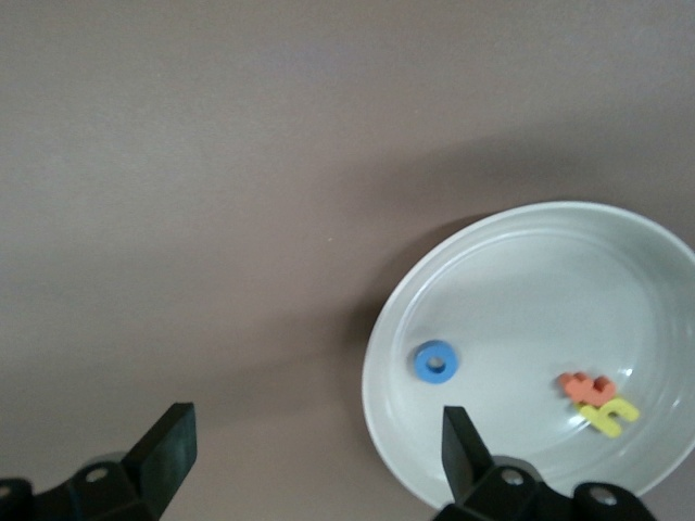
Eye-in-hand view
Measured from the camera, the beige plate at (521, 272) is 232 mm away.
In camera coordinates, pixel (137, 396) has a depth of 263 mm.
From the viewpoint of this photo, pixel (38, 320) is 251 mm away.
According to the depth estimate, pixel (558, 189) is 227 mm from the camera.
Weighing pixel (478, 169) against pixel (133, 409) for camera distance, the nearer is pixel (478, 169).
